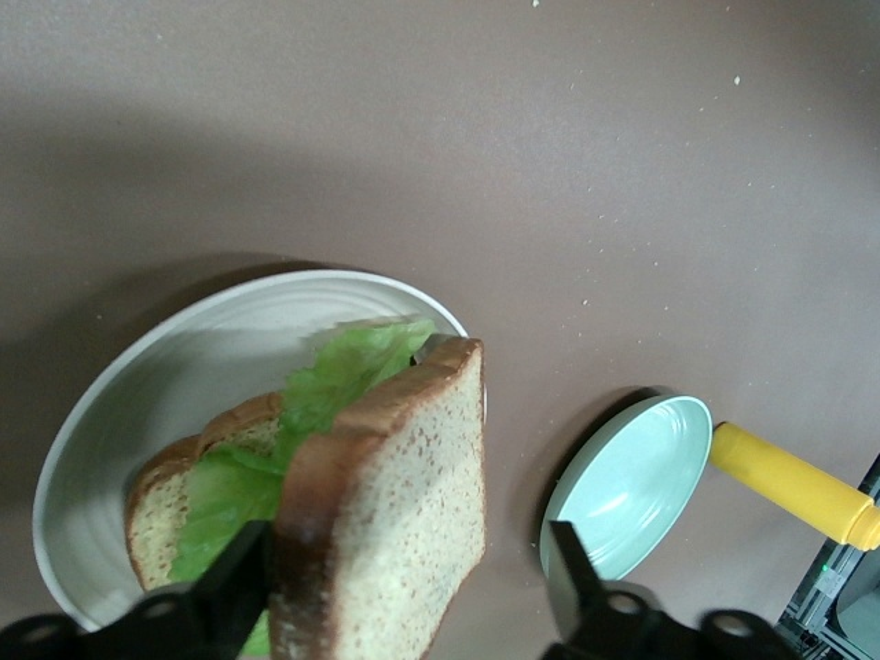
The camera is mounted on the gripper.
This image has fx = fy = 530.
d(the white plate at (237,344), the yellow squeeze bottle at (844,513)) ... 0.517 m
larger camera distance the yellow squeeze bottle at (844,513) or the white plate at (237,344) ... the yellow squeeze bottle
